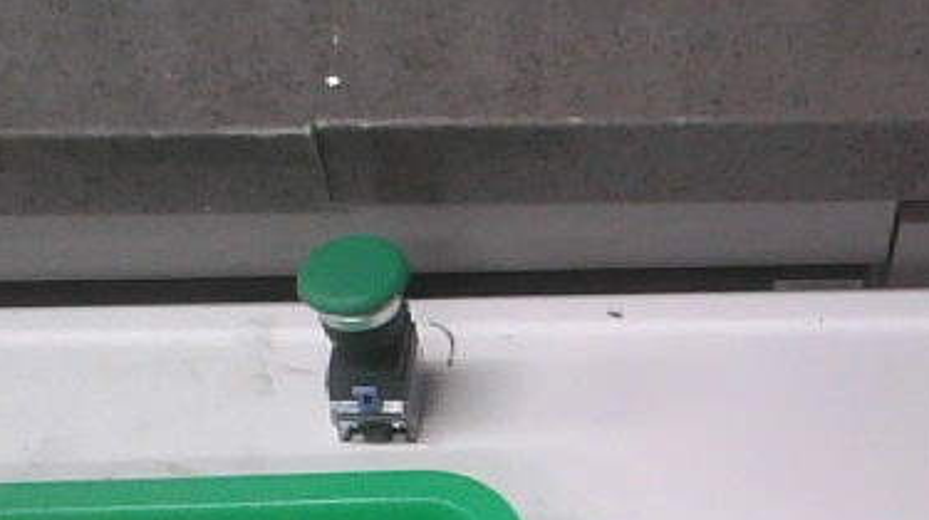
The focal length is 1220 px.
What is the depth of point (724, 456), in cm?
45.4
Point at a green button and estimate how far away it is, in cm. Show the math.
Pixel: (355, 276)
Edges: (298, 276), (409, 276)
Size in pixels = 409 - 298 = 111 px
True size ≈ 3.7 cm
Distance = focal length × true size / size in pixels = 1220 × 3.7 / 111 = 40.7 cm
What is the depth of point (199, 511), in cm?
40.0
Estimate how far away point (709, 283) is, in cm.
52.4
